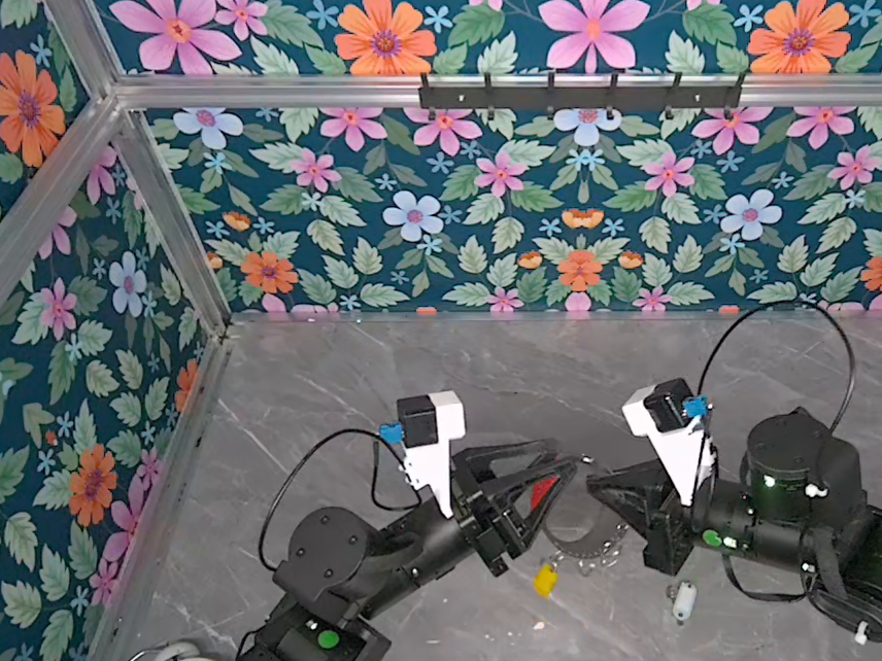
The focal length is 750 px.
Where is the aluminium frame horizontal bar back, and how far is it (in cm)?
(132, 95), 94.5 cm
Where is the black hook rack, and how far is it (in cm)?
(488, 97), 93.6 cm
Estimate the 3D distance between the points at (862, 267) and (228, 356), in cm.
102.3
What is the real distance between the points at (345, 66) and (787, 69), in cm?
55.3
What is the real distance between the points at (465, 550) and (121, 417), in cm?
66.3
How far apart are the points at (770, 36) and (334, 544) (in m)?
0.784
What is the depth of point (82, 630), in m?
0.929
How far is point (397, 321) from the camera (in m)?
1.248
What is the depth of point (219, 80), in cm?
95.1
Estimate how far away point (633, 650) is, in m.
0.892
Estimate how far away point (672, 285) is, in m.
1.230
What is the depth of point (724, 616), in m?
0.921
